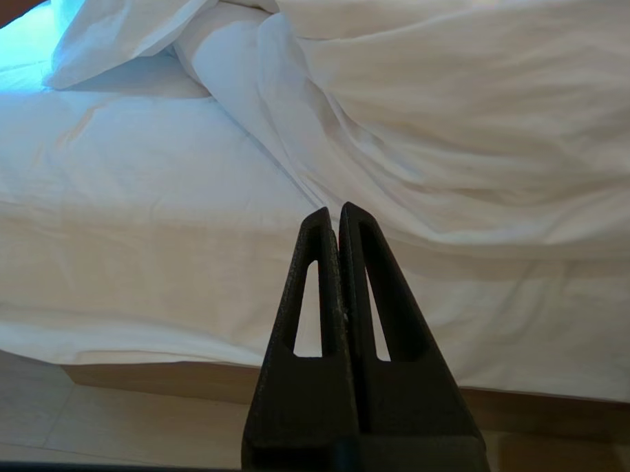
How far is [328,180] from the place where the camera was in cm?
42.0

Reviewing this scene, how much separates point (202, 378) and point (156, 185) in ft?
1.455

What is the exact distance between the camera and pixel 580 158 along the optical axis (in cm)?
31.1

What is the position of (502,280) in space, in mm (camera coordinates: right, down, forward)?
(186, 44, 454)

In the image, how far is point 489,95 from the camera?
0.965 ft

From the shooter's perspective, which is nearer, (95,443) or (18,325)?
(18,325)

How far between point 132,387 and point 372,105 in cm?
78.5

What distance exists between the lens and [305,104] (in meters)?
0.403

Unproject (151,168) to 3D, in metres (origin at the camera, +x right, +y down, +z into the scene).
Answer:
(-0.179, -0.073, 0.487)

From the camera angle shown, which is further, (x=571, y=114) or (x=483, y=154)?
(x=483, y=154)

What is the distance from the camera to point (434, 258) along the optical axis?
1.484ft

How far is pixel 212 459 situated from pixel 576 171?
0.742 m

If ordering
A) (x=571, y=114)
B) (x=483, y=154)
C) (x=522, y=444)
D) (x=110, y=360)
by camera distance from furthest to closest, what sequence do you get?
(x=522, y=444) > (x=110, y=360) > (x=483, y=154) > (x=571, y=114)

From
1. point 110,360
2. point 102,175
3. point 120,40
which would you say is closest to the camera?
point 102,175

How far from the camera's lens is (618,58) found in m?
0.267

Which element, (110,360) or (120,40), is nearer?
(120,40)

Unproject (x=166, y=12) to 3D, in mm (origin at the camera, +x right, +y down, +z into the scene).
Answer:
(-176, -264, 528)

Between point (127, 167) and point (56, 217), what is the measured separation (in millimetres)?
100

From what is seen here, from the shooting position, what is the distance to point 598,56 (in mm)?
270

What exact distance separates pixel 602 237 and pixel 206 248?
367 mm

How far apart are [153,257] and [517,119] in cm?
39.4

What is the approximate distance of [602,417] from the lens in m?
0.741

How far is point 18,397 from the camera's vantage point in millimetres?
881
